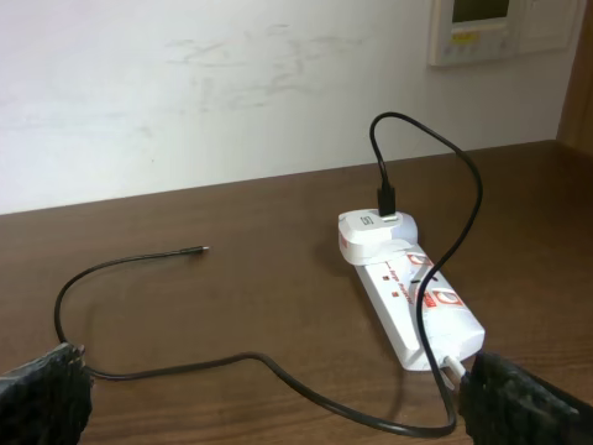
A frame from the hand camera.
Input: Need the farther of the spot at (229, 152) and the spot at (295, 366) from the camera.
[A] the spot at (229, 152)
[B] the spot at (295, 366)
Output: [A]
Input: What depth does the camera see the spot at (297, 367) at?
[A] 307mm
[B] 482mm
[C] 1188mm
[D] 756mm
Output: [A]
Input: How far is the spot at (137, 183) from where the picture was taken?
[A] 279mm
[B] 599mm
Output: [B]
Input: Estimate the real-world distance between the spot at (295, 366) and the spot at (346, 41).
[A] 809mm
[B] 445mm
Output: [B]
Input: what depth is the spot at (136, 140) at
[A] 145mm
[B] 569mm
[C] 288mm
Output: [B]
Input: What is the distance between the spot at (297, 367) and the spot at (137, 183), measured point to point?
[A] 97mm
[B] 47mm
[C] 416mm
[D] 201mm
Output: [C]
